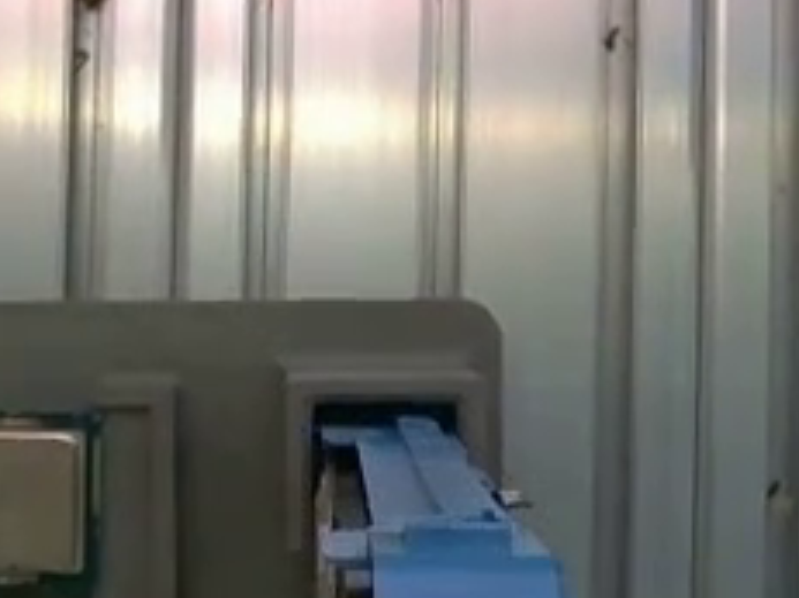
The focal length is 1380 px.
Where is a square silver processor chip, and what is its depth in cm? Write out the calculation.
Pixel: (5, 485)
Endpoints: (5, 426), (5, 582)
Span in pixels = 582 - 426 = 156 px
Physical span: about 3.2 cm
Depth = focal length * physical span / span in pixels = 1380 * 3.2 / 156 = 28.3 cm
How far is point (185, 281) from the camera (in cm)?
30.7
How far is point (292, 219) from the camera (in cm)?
30.9
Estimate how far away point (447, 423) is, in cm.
28.5
